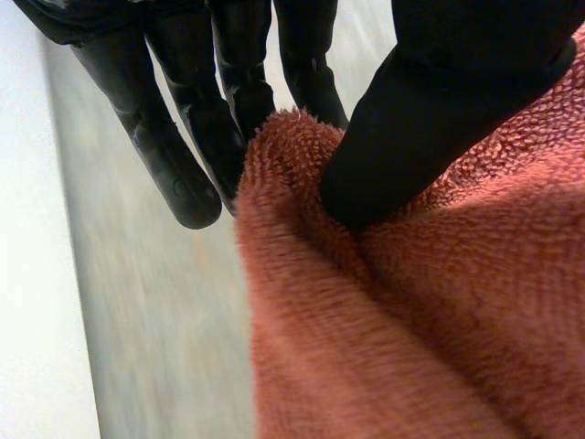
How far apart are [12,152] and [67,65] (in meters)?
0.25

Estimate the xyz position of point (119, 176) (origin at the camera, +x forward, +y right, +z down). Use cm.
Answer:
(67.7, -33.0, -8.8)

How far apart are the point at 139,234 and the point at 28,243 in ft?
0.54

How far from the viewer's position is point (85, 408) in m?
0.54

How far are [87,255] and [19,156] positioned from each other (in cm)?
20.9

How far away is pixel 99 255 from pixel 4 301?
163 mm

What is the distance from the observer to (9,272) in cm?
51.1

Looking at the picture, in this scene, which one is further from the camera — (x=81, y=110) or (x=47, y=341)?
(x=81, y=110)

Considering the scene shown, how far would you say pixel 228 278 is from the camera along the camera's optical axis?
2.019 ft

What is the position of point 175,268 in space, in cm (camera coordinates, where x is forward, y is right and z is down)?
(62.3, -20.4, 8.0)

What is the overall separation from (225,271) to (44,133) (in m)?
0.46

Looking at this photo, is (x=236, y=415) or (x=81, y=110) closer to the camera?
(x=236, y=415)

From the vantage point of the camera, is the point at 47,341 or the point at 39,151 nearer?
the point at 47,341

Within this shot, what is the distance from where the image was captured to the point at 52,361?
51.9cm

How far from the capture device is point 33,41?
77.5cm

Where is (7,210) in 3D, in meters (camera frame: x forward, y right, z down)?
(0.553, -0.444, -0.018)

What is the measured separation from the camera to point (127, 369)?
58.0cm

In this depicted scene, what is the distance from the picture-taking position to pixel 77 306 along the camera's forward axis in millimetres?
596

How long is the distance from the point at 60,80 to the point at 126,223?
1.199 feet

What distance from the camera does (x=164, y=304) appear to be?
0.61 meters

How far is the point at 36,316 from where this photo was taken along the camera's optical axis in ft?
1.71
